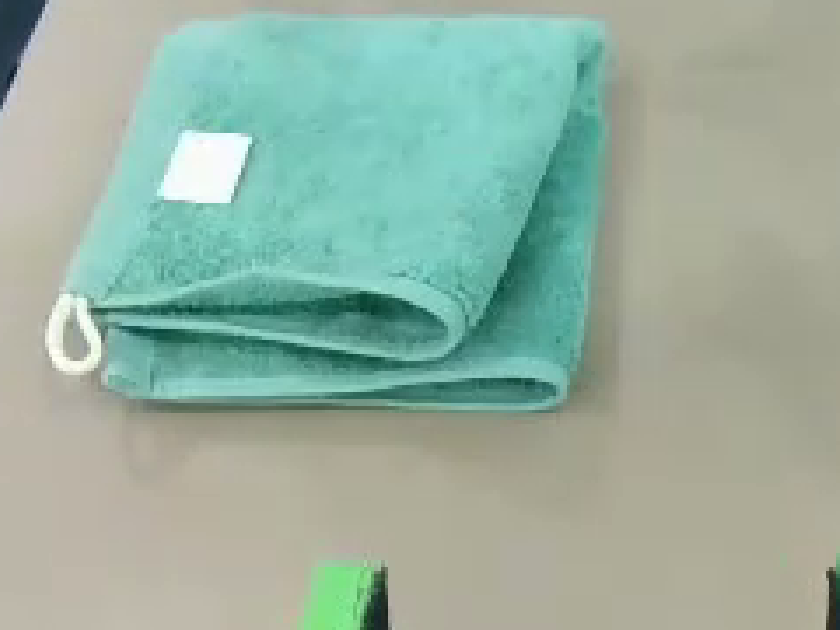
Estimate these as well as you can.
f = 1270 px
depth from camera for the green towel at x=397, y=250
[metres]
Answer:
About 0.440m from the camera.
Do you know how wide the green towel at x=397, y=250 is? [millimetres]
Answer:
Looks like 192mm.
